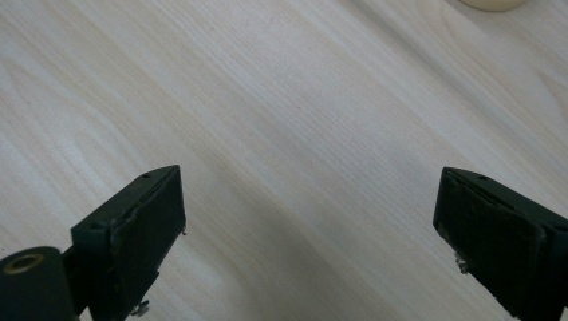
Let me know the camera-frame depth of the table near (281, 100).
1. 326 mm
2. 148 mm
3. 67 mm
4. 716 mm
2.
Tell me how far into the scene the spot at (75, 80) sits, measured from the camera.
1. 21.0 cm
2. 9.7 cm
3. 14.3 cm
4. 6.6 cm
3.
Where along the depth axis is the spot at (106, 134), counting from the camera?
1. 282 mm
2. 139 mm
2.
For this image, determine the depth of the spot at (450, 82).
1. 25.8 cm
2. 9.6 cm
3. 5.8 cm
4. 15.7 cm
4.
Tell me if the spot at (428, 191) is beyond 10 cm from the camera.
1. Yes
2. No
1.
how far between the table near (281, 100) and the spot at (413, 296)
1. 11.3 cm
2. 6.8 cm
1.
